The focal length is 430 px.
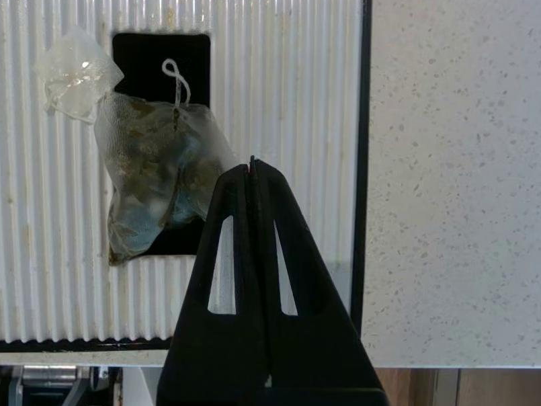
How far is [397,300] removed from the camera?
0.32 m

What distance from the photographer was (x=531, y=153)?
0.33 meters

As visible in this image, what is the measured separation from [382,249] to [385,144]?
7.3 centimetres

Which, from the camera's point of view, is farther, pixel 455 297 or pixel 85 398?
pixel 85 398

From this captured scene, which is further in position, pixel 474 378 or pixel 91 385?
pixel 474 378

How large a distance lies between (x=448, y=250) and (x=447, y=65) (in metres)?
0.13

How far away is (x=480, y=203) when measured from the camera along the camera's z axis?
1.071ft

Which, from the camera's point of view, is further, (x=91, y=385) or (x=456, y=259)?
(x=91, y=385)

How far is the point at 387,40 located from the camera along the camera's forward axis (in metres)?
0.30

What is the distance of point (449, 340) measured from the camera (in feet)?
1.09

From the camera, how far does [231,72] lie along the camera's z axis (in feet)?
0.89

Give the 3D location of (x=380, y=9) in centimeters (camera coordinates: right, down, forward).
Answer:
(7.4, -13.1, 30.1)

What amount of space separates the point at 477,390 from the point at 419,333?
1.15 metres

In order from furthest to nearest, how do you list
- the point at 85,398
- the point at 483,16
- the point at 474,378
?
the point at 474,378 → the point at 85,398 → the point at 483,16

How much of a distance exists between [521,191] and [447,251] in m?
0.07

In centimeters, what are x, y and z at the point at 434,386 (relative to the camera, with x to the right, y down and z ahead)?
(45.6, 51.7, 129.2)

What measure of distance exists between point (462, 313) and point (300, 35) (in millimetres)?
228

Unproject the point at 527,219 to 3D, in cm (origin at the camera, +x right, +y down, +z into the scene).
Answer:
(18.2, 1.2, 33.4)

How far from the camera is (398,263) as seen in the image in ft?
1.05

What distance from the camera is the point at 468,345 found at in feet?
1.10

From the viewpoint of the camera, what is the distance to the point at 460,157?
1.052ft

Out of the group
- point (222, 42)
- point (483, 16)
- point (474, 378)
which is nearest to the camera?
point (222, 42)

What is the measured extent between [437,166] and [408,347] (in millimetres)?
131
